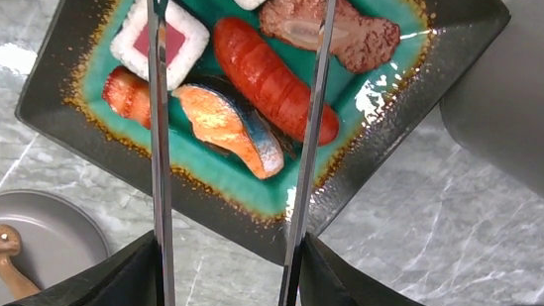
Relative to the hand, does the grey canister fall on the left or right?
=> Right.
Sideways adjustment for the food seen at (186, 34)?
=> Left 2.5 centimetres.
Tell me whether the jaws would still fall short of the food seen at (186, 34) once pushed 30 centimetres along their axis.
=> No.
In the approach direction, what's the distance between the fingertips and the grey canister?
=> Roughly 8.4 centimetres.
